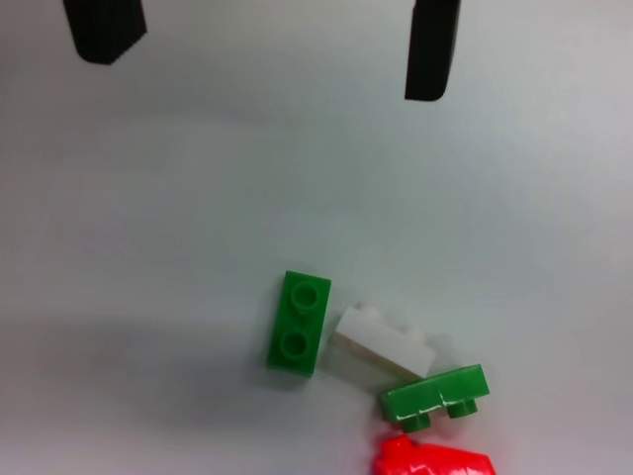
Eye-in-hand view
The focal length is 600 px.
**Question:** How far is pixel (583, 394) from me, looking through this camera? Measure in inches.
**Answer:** It's about 7.9 in away.

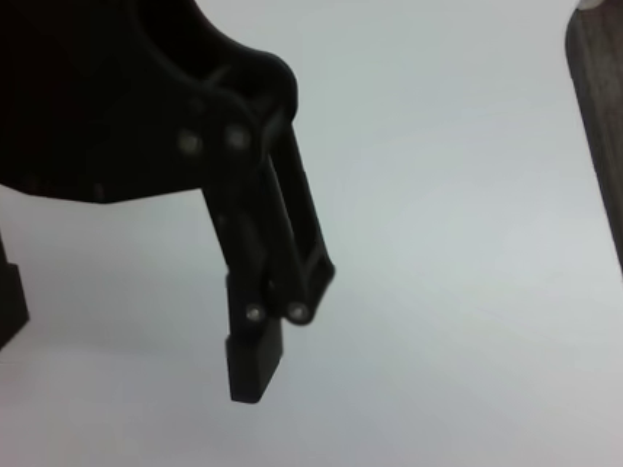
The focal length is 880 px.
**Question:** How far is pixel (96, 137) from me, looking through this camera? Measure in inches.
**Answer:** It's about 6.8 in away.

